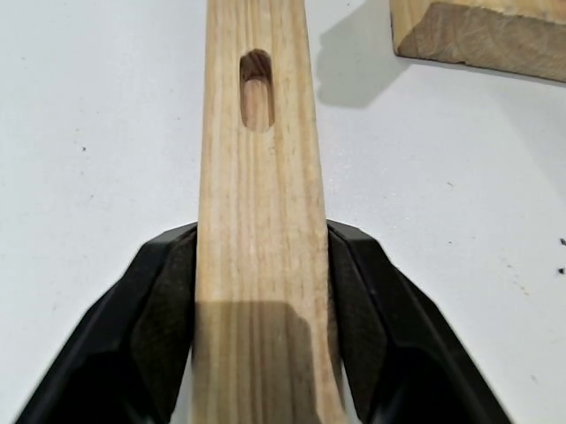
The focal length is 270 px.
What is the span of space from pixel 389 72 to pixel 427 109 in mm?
27

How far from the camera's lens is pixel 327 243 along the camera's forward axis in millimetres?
81

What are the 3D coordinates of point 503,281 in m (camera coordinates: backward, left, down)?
(-0.107, -0.090, 0.024)

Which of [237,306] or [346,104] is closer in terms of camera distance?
[237,306]

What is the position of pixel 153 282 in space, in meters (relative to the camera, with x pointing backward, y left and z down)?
(-0.060, 0.028, 0.014)

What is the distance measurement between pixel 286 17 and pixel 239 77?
31 mm

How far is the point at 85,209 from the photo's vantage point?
106 mm

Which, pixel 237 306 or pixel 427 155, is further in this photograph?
pixel 427 155

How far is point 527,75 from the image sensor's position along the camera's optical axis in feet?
0.466

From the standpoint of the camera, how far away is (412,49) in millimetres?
135

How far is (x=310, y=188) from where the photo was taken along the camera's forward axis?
8.4 centimetres

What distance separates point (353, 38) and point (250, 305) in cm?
14.4

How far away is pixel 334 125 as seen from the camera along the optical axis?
123 millimetres

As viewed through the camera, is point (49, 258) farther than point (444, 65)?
No

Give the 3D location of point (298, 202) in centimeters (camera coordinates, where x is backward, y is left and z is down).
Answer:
(-8.3, -0.6, -0.6)

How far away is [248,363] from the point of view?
0.071m

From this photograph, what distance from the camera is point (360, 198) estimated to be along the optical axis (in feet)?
0.369

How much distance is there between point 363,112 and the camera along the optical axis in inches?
4.97

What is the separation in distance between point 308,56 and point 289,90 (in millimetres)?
16

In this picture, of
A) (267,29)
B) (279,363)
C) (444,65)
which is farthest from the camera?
(444,65)

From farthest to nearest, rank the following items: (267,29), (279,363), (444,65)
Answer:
(444,65)
(267,29)
(279,363)

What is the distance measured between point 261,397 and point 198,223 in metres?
0.051
